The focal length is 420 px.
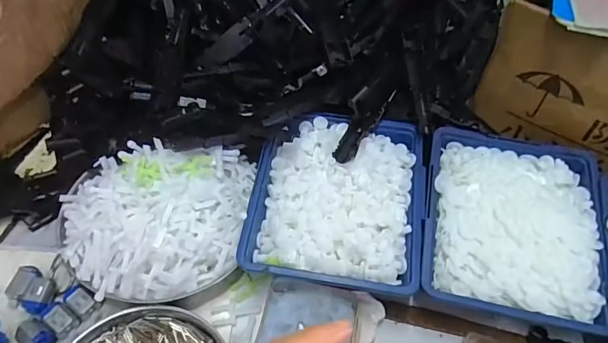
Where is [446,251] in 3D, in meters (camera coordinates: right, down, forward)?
(0.114, 0.064, 0.340)

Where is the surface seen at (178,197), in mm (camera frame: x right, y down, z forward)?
(-106, 22, 359)

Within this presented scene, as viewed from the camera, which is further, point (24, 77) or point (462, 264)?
point (24, 77)

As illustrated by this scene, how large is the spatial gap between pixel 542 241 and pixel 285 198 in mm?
209

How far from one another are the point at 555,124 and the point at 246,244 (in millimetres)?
313

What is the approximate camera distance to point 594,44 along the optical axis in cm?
34.3

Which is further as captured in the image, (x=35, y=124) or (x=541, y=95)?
(x=35, y=124)

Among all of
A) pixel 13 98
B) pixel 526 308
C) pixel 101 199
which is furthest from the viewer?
pixel 13 98

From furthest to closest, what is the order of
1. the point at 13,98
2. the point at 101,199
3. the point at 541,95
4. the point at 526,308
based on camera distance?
1. the point at 13,98
2. the point at 541,95
3. the point at 101,199
4. the point at 526,308

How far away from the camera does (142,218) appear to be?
14.01 inches

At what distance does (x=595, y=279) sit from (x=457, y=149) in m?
0.15

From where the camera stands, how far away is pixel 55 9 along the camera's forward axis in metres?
0.46

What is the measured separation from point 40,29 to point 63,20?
0.03 metres

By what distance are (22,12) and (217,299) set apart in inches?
13.59

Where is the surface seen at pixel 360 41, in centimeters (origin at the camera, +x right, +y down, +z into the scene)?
(5.7, -13.1, 42.8)

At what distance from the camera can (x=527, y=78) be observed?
39.8cm

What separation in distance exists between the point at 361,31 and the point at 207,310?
0.30 metres

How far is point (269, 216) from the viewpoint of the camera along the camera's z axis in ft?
1.20

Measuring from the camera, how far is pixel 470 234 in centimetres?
34.5

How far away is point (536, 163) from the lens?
384 mm

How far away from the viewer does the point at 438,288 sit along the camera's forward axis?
0.34m

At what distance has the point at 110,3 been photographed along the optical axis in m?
0.46

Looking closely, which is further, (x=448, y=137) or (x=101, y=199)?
(x=448, y=137)
